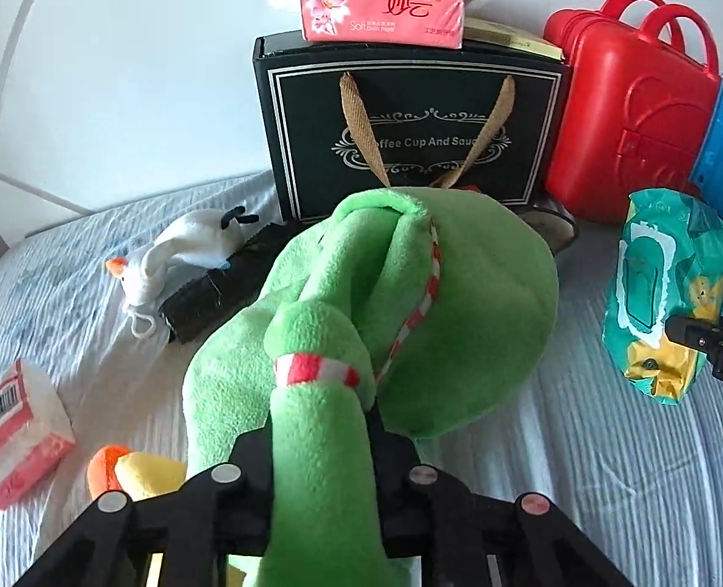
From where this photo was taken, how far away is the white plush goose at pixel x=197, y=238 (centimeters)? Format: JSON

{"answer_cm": 29.6}

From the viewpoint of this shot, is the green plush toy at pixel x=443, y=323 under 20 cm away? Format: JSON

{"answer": true}

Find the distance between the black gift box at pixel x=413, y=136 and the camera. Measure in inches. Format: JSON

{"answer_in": 12.0}

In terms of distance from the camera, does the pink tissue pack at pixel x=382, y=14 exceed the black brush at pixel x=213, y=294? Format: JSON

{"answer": false}

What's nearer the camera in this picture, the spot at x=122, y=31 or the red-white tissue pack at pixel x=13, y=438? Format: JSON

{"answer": "red-white tissue pack at pixel x=13, y=438"}

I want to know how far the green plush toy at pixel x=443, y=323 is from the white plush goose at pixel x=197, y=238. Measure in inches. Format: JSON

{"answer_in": 9.3}

